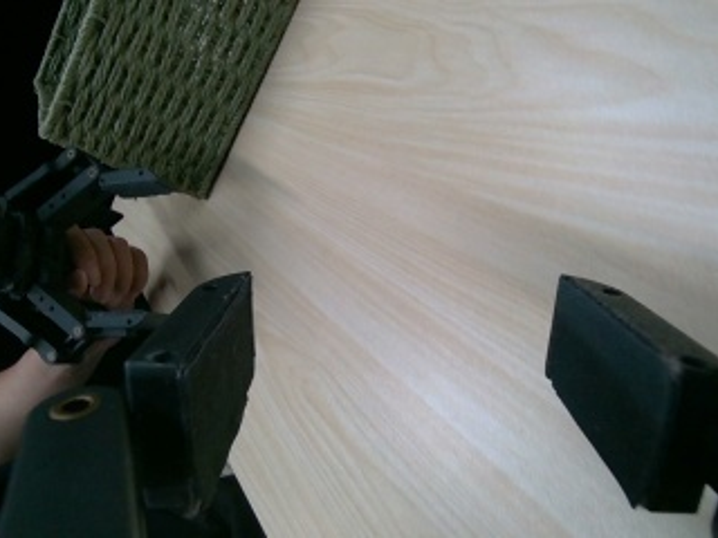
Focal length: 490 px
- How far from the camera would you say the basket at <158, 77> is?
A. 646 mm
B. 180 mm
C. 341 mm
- C. 341 mm
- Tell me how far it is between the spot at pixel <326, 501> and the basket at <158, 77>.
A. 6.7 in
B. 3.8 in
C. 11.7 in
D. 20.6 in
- C. 11.7 in
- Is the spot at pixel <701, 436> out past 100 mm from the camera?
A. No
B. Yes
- A. No
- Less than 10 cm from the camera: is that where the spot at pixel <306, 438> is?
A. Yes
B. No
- B. No
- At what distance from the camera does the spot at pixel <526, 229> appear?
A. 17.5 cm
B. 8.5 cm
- A. 17.5 cm
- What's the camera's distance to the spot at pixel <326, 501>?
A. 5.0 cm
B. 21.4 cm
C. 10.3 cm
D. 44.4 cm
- B. 21.4 cm
